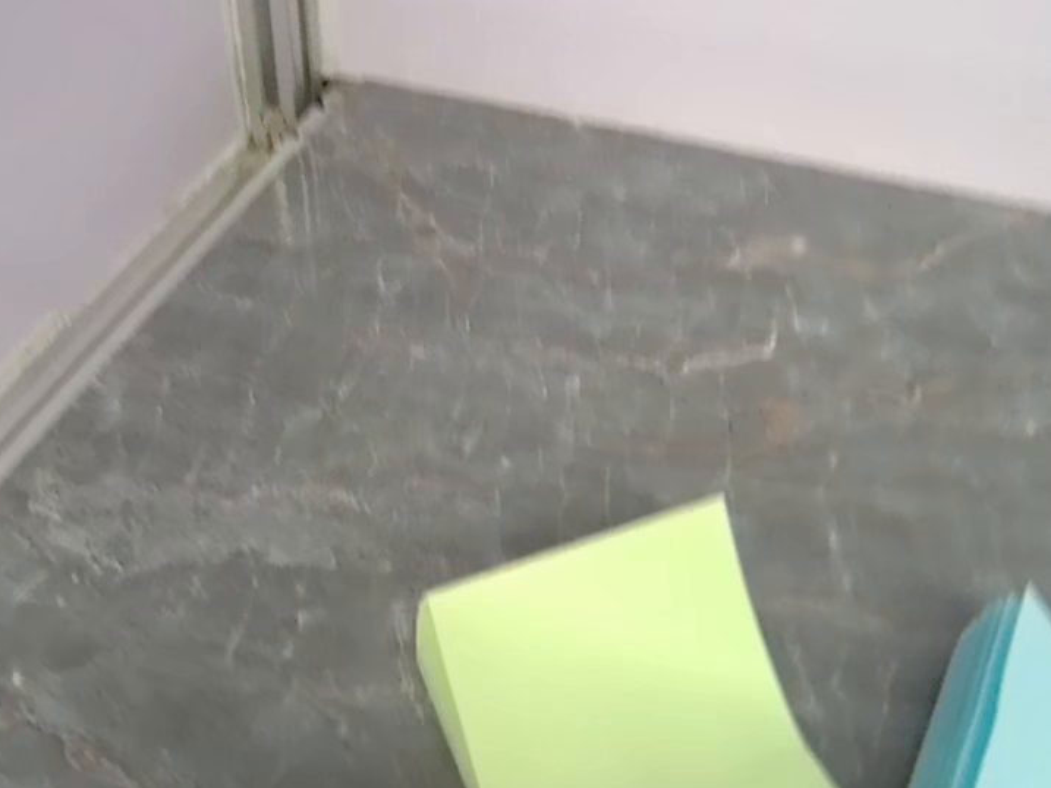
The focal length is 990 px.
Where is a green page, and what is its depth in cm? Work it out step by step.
Pixel: (647, 784)
Edge pixels: (468, 787), (771, 665)
Size in the image = √((771 - 468)² + (787 - 665)²) = 327 px
Physical size ≈ 7.8 cm
Distance = focal length · physical size / size in the image = 990 · 7.8 / 327 = 23.6 cm
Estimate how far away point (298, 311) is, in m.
0.367
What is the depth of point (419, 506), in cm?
29.7
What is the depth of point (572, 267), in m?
0.381
